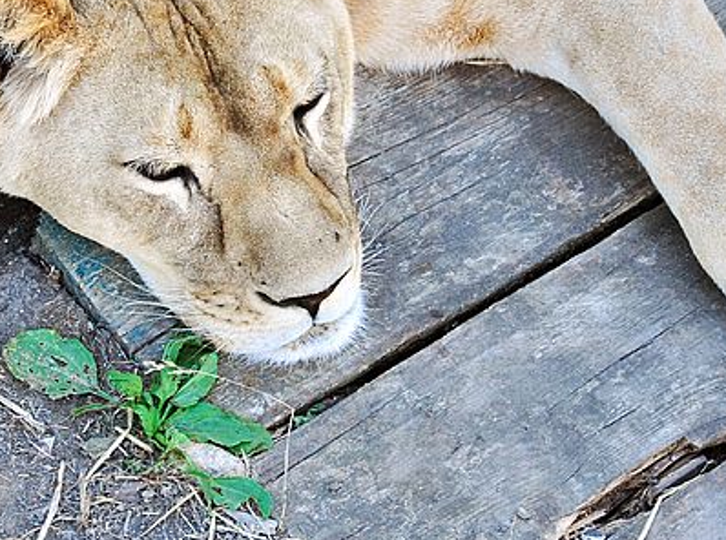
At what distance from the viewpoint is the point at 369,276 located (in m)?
3.15

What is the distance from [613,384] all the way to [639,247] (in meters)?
0.29

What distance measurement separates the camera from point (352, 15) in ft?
10.4

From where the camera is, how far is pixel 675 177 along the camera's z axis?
125 inches

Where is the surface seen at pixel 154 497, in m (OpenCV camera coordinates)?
(-0.32, 0.35, 2.90)

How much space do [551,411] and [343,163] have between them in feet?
1.67

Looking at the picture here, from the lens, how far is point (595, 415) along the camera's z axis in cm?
300

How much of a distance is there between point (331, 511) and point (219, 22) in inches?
30.2

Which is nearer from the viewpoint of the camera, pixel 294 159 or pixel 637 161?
pixel 294 159

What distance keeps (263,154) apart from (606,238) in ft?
2.46

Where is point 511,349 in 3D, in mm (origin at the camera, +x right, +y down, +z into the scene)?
(238, 127, 3060)

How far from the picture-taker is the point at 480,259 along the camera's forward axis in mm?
3182

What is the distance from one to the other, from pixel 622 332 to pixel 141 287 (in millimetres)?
788

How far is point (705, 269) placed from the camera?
10.3 feet

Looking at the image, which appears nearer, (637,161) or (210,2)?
(210,2)

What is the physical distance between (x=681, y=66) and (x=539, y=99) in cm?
28

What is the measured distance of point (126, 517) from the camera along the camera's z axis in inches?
113

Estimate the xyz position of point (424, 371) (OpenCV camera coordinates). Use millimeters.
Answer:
(97, 162, 3038)

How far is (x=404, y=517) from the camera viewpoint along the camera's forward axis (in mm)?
2886

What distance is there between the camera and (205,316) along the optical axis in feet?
9.44
